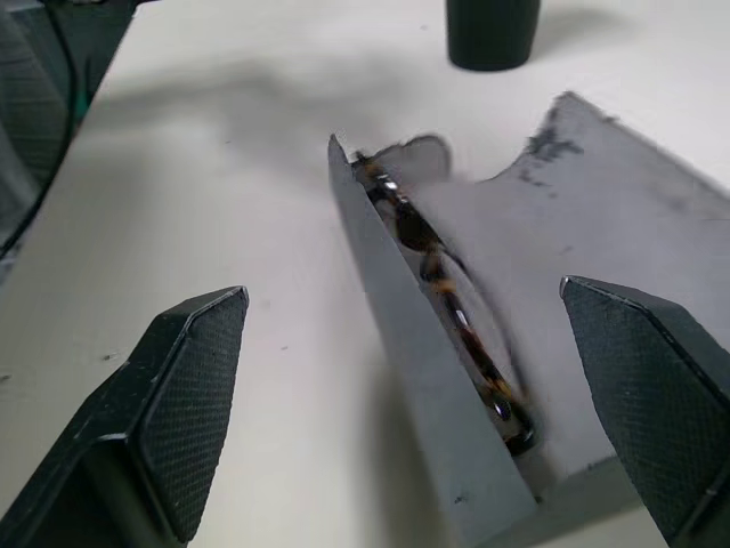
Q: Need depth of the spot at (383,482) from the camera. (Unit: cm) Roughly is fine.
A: Depth: 12cm.
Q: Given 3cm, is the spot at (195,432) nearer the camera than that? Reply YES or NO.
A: NO.
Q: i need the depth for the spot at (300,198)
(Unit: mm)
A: Maybe 223mm.
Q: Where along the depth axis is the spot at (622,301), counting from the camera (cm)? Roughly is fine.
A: About 8cm.
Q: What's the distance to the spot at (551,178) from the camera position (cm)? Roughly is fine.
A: 18cm, roughly.
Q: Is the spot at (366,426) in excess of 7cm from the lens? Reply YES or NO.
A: YES.
